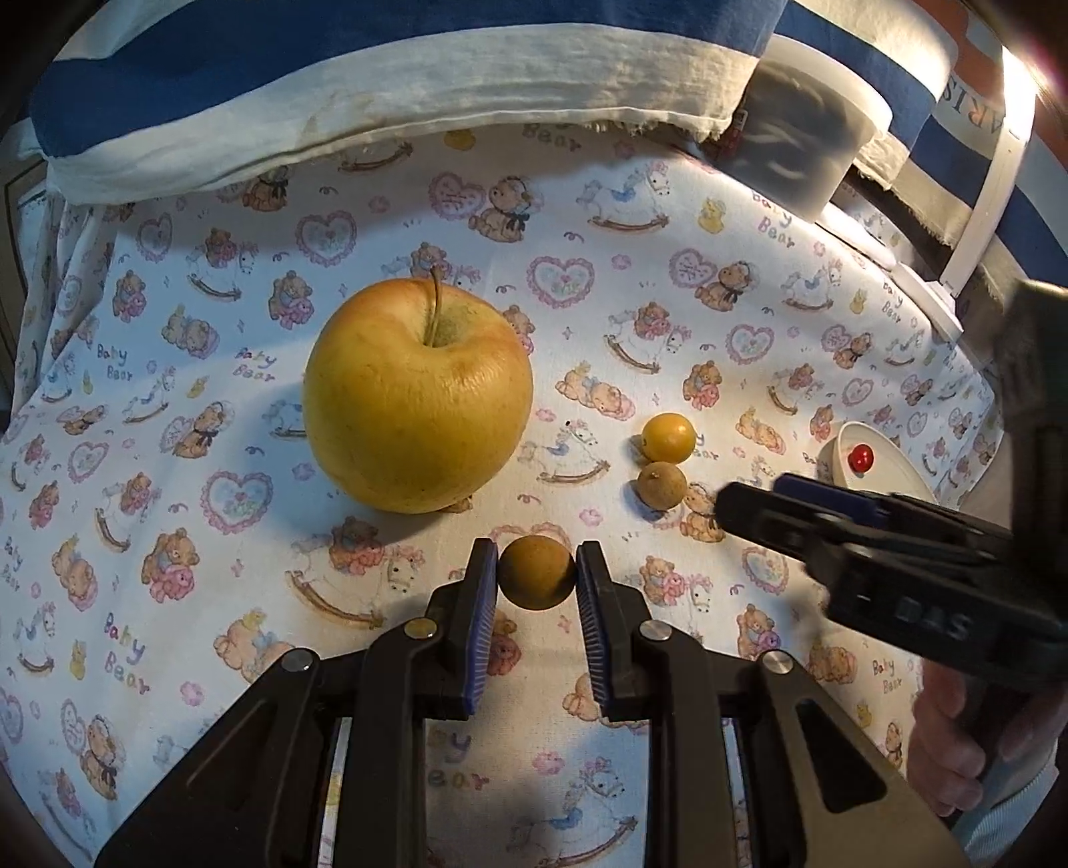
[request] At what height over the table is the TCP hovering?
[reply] 1.2 in
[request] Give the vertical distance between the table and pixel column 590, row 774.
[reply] 0.0 in
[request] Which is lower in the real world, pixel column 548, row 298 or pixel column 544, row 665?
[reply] Pixel column 544, row 665
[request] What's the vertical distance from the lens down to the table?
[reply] 5.9 in
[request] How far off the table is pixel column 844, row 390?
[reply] 1.9 in
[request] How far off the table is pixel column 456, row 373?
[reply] 2.7 in
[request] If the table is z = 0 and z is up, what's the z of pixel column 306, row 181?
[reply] 3.7 in
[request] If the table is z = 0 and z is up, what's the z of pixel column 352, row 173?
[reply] 3.9 in
